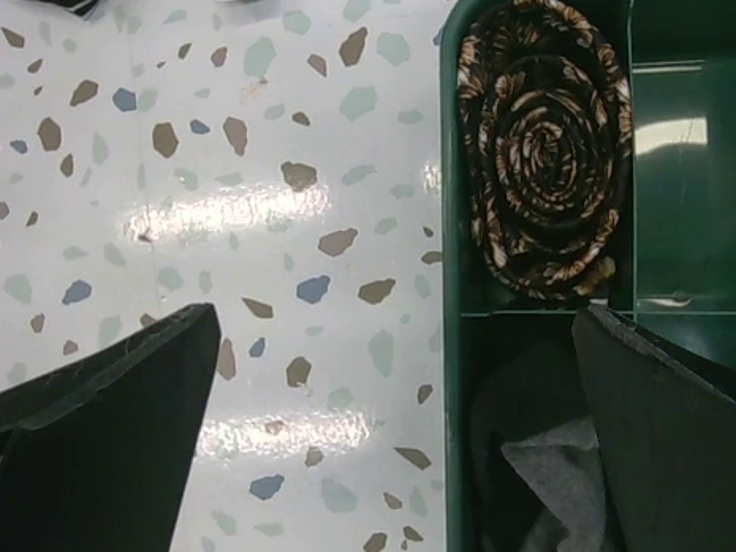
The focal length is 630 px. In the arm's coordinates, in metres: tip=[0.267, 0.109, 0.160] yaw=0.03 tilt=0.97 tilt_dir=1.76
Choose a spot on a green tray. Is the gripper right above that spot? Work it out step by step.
Green tray: pixel (728, 34)
Where the gripper would land: (436, 311)
Error right in the picture ≈ 0.108 m
Error up in the picture ≈ 0.108 m
Picture right, in the arm's axes = (cos(yaw), sin(yaw)) = (cos(0.03), sin(0.03)) = (1.000, 0.030)
Picture up, in the arm's axes = (-sin(yaw), cos(yaw)) = (-0.030, 1.000)
Move = error right × picture right + error up × picture up = 0.108 × (1.000, 0.030) + 0.108 × (-0.030, 1.000) = (0.105, 0.111) m
Goal = tip + move = (0.267, 0.109) + (0.105, 0.111) = (0.372, 0.220) m
Length of the move = √(0.105² + 0.111²) = 0.153 m
Lined up (within 0.02 m)? 0.153 ≥ 0.02, so no
